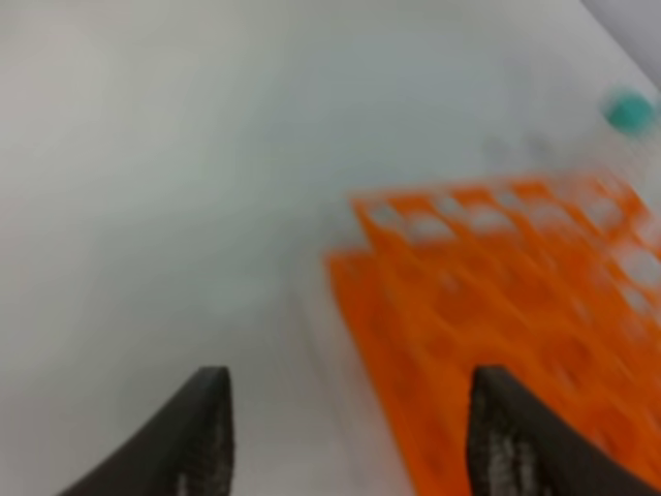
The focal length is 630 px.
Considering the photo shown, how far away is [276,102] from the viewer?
39.9cm

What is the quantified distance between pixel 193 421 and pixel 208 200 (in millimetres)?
255

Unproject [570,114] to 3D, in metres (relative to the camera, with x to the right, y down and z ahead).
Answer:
(0.180, -0.102, 0.480)

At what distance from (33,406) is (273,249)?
133 mm

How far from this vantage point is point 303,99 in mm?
407

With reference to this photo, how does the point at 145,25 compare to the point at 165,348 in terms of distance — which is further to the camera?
the point at 145,25

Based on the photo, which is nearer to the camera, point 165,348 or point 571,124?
point 165,348

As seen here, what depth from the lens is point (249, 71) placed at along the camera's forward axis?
1.343 feet

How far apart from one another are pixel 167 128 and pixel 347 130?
11.1cm

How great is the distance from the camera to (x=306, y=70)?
1.395ft

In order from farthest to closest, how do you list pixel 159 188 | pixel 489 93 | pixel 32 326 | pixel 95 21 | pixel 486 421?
1. pixel 489 93
2. pixel 95 21
3. pixel 159 188
4. pixel 32 326
5. pixel 486 421

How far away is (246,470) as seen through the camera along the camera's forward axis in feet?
0.869

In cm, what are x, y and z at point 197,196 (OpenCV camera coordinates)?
(-7.3, -2.8, 34.0)

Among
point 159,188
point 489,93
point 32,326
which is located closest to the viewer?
point 32,326

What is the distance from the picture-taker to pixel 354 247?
1.142 feet

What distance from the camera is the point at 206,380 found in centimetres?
10.8

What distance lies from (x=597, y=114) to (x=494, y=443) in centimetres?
44.8

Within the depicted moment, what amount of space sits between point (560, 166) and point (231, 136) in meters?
0.229

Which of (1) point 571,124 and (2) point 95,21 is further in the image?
(1) point 571,124

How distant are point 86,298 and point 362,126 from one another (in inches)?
8.02

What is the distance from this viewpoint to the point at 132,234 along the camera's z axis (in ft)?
1.034

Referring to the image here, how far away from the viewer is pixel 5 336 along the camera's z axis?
0.270m

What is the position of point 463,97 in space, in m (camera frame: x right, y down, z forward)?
(0.094, -0.109, 0.455)
